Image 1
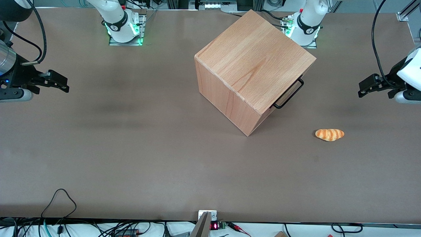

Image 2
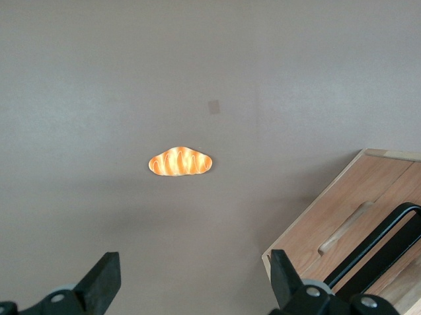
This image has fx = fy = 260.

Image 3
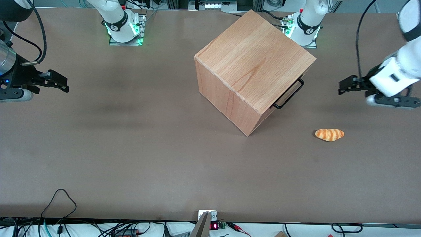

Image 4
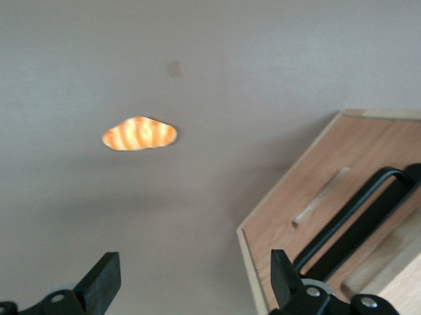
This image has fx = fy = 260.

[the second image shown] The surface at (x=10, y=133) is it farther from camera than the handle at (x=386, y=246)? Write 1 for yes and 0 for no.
1
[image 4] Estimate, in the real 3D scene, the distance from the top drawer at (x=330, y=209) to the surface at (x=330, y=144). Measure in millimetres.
roughly 153 millimetres
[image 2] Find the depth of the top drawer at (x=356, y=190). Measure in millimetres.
It's 454 millimetres away.
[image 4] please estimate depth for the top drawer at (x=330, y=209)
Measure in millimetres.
337 millimetres or so.
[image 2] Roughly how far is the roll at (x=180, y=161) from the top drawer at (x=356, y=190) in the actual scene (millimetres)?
Around 337 millimetres.
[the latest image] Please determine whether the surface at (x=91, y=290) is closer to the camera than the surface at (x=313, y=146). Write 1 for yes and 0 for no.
1
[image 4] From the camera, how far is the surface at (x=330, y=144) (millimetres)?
Depth: 448 millimetres.
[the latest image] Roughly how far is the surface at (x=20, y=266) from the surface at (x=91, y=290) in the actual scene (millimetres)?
It comes to 587 millimetres.
